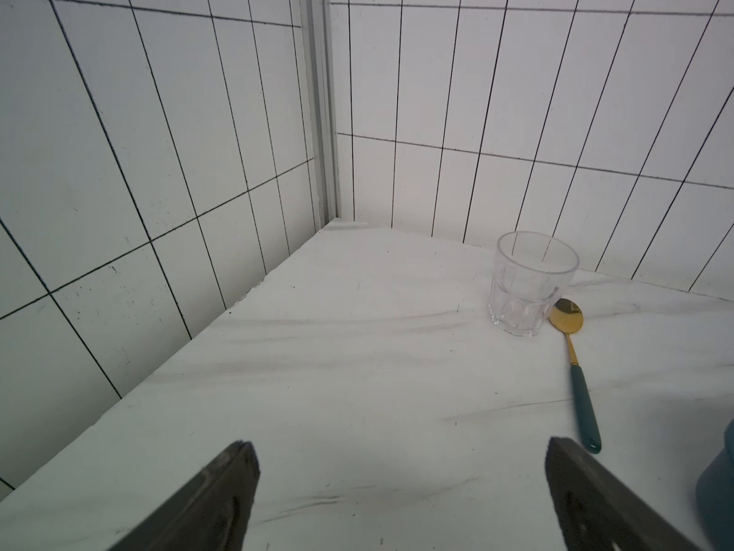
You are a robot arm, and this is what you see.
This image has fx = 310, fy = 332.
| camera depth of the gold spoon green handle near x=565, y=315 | 36.3 centimeters. |
